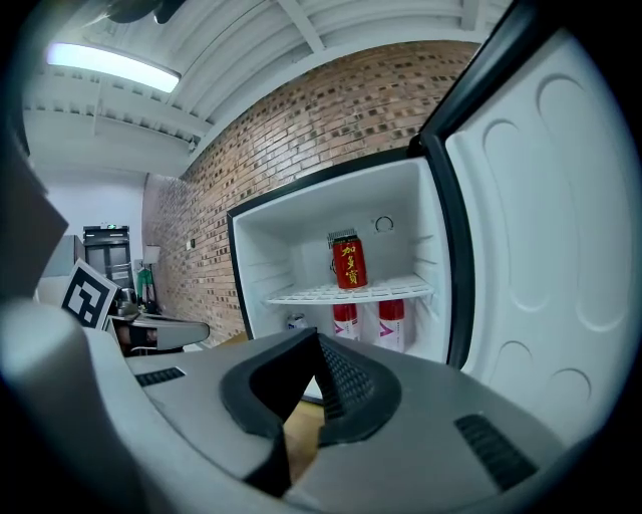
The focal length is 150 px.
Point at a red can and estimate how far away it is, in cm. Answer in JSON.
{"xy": [346, 249], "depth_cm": 29.8}
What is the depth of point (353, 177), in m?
0.208
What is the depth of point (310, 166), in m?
0.774
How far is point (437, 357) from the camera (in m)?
0.186
